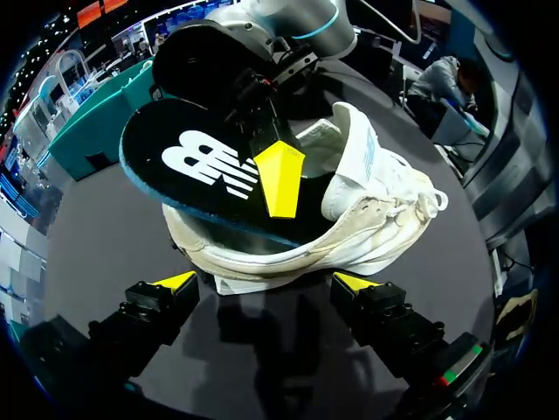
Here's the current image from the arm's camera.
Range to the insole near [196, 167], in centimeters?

7.2 centimeters

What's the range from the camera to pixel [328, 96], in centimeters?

36.3 centimeters

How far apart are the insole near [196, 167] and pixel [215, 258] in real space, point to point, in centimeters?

5.5 centimeters

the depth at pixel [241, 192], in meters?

0.086 meters

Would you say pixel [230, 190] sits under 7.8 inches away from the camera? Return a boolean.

true

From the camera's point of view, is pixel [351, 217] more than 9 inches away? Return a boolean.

false

